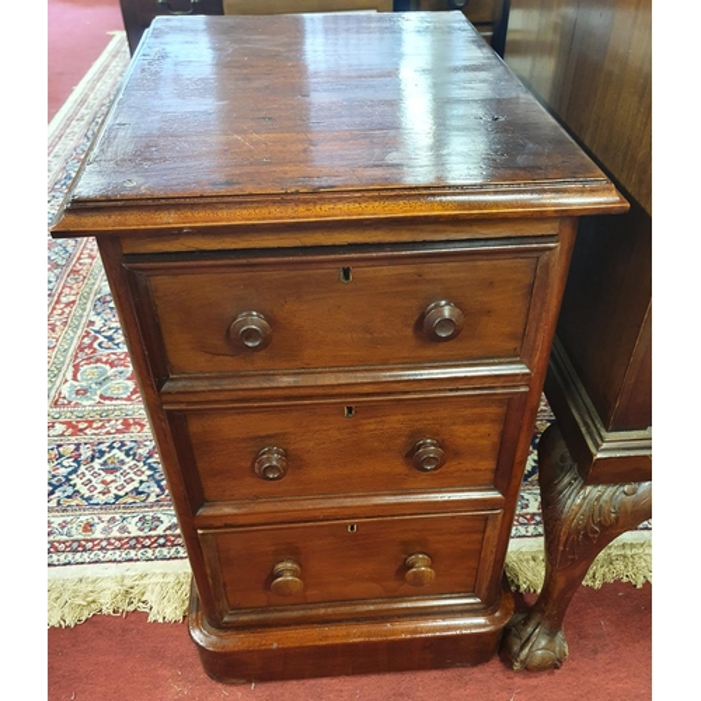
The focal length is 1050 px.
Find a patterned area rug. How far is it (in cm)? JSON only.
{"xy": [119, 445], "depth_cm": 178.3}
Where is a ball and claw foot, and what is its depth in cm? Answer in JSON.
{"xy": [569, 547], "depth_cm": 127.9}
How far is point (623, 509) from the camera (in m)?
1.24
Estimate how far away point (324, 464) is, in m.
1.19
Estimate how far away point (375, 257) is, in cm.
101.9
